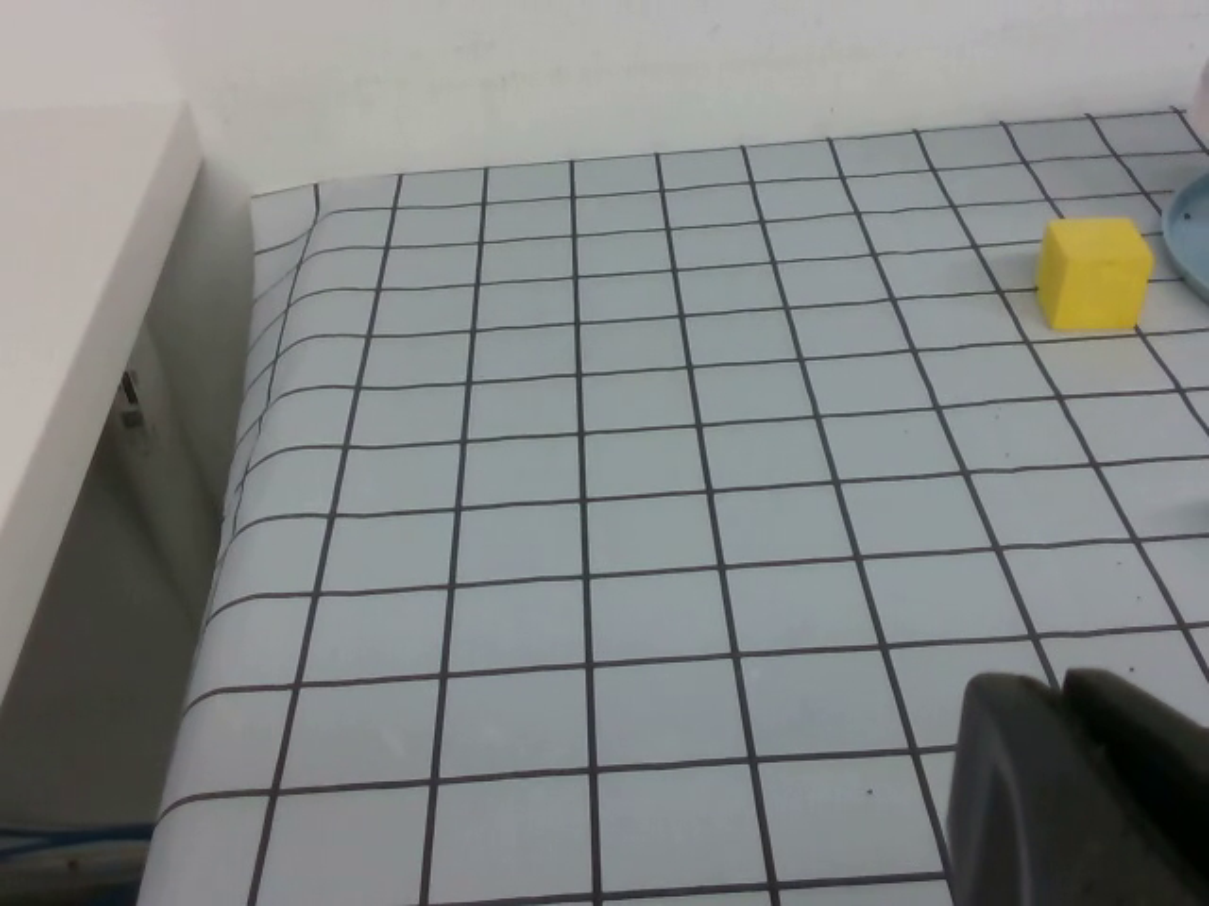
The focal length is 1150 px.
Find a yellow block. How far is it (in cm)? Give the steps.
Position in the image: (1098, 259)
Edge pixels: (1095, 219), (1095, 327)
Size in the image = 327 − 219 = 108 px
True size ≈ 4.7 cm
Depth = focal length × true size ÷ size in the image = 1150 × 4.7 ÷ 108 = 50.0 cm
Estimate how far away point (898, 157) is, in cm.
63.2
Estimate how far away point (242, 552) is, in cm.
41.9
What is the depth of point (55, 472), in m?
0.423
